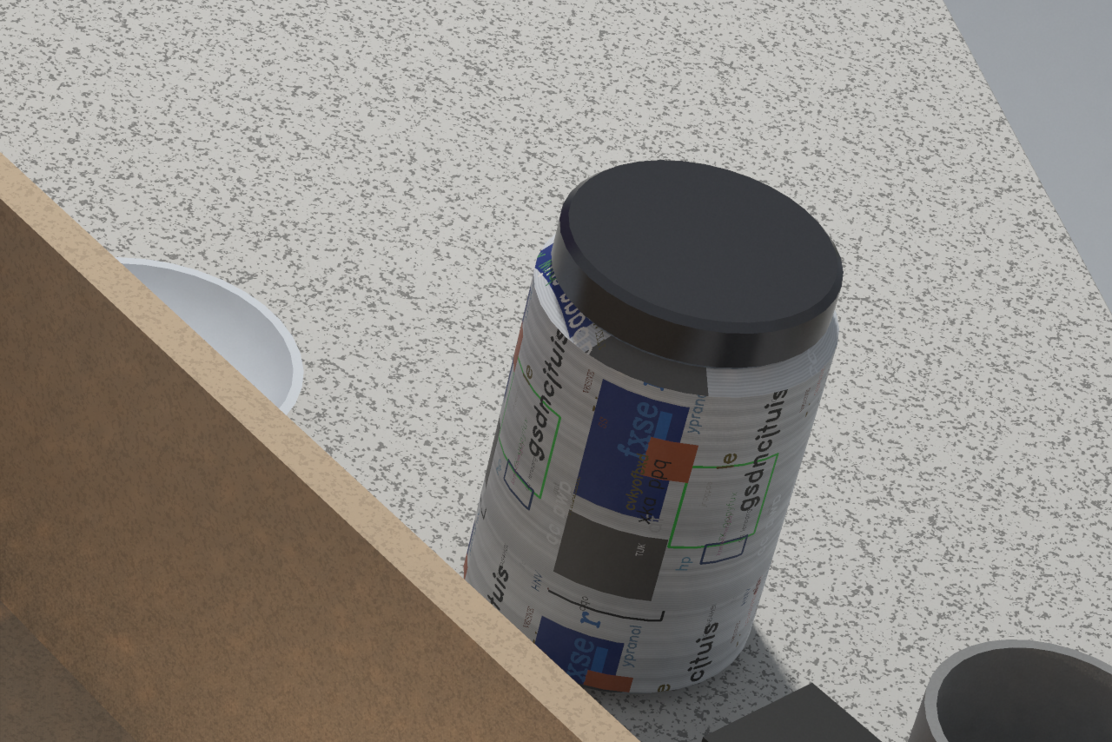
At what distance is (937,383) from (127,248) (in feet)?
0.840

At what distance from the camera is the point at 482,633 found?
0.821 metres

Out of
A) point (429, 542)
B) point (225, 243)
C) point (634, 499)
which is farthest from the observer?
point (225, 243)

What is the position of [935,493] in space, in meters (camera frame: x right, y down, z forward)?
(0.114, 0.037, 1.102)

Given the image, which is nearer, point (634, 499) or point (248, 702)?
point (248, 702)

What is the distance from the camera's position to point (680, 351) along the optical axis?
92.9 cm

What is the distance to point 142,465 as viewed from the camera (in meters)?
0.902

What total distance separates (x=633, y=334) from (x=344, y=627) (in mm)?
123

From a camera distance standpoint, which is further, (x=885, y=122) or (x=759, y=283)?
(x=885, y=122)

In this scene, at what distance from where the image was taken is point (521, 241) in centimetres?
116.5

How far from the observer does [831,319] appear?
0.958 m

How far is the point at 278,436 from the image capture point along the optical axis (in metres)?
0.863

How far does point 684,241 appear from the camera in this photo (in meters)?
0.950

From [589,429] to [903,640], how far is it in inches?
5.75

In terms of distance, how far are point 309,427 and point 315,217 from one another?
10.7 centimetres

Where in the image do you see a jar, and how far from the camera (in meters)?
(655,422), 0.938 meters

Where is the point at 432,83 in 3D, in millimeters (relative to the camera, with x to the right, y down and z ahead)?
(-42, -96, 1230)

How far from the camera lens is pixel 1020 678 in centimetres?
91.8
